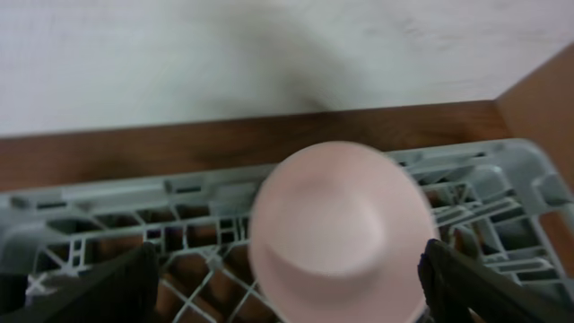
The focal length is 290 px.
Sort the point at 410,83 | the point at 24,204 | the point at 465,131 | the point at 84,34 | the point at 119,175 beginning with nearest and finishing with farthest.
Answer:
1. the point at 24,204
2. the point at 84,34
3. the point at 119,175
4. the point at 410,83
5. the point at 465,131

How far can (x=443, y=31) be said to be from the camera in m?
0.295

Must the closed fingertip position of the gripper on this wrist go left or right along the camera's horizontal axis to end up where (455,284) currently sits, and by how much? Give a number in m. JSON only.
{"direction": "right", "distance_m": 0.049}

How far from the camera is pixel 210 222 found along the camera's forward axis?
0.946ft

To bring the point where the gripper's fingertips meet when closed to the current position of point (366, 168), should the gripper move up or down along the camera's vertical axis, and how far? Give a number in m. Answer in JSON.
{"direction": "up", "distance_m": 0.029}

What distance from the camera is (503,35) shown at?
1.042 ft

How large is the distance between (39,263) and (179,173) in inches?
5.46

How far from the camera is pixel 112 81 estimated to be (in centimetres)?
26.5

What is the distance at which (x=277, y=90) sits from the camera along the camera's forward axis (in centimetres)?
32.6

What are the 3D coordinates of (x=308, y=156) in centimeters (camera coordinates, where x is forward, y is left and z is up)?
(19.6, -1.6, 0.2)

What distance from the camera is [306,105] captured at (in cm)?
36.6

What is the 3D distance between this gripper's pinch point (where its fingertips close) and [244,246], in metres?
0.203

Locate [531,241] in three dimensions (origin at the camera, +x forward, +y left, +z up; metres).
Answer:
(0.295, -0.253, -0.084)

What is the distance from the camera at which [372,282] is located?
0.200m

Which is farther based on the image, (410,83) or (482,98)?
(482,98)

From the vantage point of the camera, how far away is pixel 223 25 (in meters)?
0.237

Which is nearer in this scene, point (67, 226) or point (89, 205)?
point (89, 205)

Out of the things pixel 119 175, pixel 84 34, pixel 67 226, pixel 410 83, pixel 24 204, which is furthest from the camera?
pixel 410 83

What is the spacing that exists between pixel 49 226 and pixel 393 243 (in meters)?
0.266

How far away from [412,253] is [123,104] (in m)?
0.297

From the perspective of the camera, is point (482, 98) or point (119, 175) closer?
point (119, 175)

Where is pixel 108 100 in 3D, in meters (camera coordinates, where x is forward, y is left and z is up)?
(0.285, 0.174, 0.059)

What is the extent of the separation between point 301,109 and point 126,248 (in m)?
0.247

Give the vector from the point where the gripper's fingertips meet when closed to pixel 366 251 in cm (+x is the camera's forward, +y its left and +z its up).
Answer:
(11.3, -5.9, -3.1)

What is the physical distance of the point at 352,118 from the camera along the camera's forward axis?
15.45 inches

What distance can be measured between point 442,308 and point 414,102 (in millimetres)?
376

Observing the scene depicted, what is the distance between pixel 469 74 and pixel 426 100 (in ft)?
0.194
